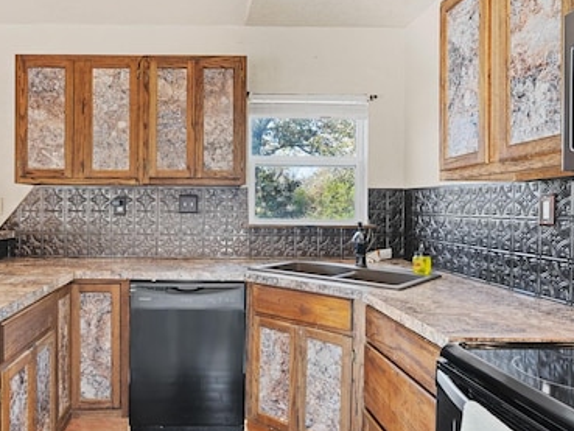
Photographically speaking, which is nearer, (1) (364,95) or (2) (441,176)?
(2) (441,176)

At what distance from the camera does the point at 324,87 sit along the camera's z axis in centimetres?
333

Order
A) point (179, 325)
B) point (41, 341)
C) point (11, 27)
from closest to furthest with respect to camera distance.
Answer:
point (41, 341)
point (179, 325)
point (11, 27)

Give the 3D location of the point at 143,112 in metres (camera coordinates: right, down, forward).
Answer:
(-0.80, -0.57, 2.77)

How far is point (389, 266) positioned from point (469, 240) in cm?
45

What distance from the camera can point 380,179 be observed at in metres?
3.39

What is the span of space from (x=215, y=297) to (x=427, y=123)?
5.23 feet

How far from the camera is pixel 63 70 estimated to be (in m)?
2.69

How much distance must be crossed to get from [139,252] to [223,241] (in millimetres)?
537

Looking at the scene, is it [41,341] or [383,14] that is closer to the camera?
[41,341]

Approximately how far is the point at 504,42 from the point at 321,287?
1.16 m

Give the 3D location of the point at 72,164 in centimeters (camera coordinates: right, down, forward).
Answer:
(-120, -29, 272)

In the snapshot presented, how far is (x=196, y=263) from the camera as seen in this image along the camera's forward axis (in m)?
2.86

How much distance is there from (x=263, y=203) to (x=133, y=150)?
941mm

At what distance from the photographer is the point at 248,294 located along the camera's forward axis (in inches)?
102

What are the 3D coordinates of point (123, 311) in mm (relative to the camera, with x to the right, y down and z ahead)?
(-837, 495, 2520)

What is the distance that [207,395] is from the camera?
8.34 feet

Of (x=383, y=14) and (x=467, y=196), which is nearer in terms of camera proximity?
(x=467, y=196)

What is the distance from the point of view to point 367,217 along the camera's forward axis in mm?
3375

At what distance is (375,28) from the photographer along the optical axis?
3347 millimetres

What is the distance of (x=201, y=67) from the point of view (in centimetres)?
281

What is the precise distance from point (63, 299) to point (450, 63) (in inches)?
79.2

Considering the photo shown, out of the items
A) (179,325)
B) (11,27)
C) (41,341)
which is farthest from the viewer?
(11,27)
